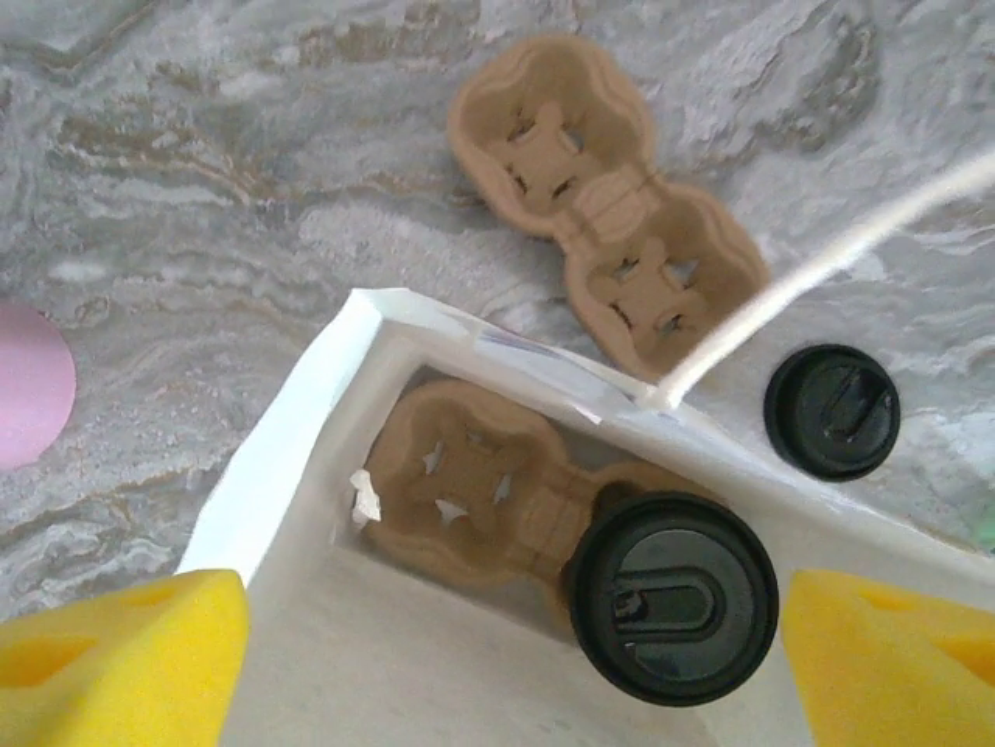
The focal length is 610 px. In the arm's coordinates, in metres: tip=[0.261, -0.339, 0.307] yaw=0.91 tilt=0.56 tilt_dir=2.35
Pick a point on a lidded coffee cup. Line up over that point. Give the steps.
Lidded coffee cup: pixel (672, 596)
Going straight down, the gripper lands at: (476, 480)
Gap right in the image ~ 0.078 m
Gap up in the image ~ -0.040 m
Image right, in the arm's axes = (cos(yaw), sin(yaw)) = (cos(0.91), sin(0.91)) = (0.614, 0.790)
Image up, in the arm's axes = (-sin(yaw), cos(yaw)) = (-0.790, 0.614)
Move = gap right * image right + gap up * image up = 0.078 * (0.614, 0.790) + (-0.040) * (-0.790, 0.614) = (0.079, 0.037) m
Target = tip + move = (0.261, -0.339) + (0.079, 0.037) = (0.340, -0.302) m
Distance to move = sqrt(0.079**2 + 0.037**2) = 0.087 m
Lined up before the move (within 0.02 m)? 0.087 >= 0.02, so no
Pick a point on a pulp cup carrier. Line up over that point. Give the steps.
Pulp cup carrier: pixel (468, 487)
Going straight down, the gripper lands at: (476, 480)
Gap right in the image ~ -0.004 m
Gap up in the image ~ -0.004 m
Image right, in the arm's axes = (cos(yaw), sin(yaw)) = (cos(0.91), sin(0.91)) = (0.614, 0.790)
Image up, in the arm's axes = (-sin(yaw), cos(yaw)) = (-0.790, 0.614)
Move = gap right * image right + gap up * image up = -0.004 * (0.614, 0.790) + (-0.004) * (-0.790, 0.614) = (0.001, -0.006) m
Target = tip + move = (0.261, -0.339) + (0.001, -0.006) = (0.262, -0.345) m
Distance to move = sqrt(0.001**2 + (-0.006)**2) = 0.006 m
Lined up before the move (within 0.02 m)? 0.006 < 0.02, so yes
